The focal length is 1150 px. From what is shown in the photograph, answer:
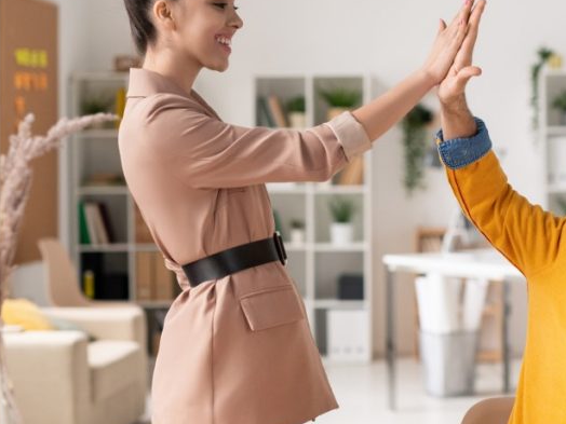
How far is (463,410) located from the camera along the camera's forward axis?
5.68 metres

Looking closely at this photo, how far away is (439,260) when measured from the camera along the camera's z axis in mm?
5762

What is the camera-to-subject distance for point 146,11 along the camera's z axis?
2042 mm

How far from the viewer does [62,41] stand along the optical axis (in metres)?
7.33

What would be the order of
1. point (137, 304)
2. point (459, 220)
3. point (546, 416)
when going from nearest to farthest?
point (546, 416) → point (459, 220) → point (137, 304)

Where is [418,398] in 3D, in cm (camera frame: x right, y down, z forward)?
(73, 101, 612)

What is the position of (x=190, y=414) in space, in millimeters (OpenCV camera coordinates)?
(-156, 345, 1966)

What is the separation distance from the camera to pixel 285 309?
1.99 meters

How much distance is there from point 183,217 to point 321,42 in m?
5.84

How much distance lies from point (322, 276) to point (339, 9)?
5.91 ft

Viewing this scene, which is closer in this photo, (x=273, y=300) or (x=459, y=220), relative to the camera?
(x=273, y=300)

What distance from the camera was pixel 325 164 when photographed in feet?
6.27

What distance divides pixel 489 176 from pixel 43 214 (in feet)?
17.3

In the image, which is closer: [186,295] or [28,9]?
[186,295]

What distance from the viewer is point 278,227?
7326mm

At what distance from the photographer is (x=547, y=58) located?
7.23m

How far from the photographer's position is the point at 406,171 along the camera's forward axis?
7585 millimetres

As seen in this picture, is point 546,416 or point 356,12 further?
point 356,12

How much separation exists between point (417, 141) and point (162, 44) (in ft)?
18.3

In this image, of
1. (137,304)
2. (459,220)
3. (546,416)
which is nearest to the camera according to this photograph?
(546,416)

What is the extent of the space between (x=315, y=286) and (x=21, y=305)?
3.00 meters

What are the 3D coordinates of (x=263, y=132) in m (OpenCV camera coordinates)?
(-0.03, -0.13, 1.93)

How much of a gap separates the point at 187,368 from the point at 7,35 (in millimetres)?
4645
